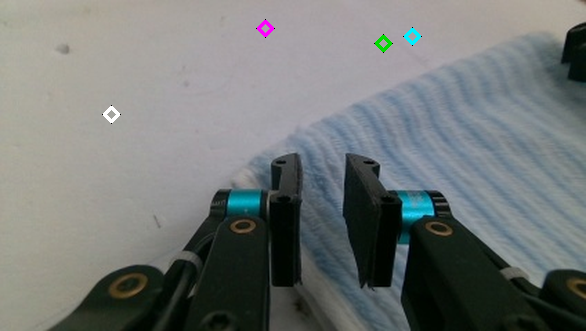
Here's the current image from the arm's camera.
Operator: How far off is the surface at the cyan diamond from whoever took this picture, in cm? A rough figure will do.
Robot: 22 cm.
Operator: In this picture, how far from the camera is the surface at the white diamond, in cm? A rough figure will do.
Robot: 13 cm.
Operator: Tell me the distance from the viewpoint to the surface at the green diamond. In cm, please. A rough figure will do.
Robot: 20 cm.
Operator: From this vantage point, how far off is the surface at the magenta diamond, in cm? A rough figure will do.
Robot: 18 cm.
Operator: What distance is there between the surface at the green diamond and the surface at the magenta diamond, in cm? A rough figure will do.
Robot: 8 cm.
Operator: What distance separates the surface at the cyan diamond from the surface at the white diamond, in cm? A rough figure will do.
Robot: 20 cm.
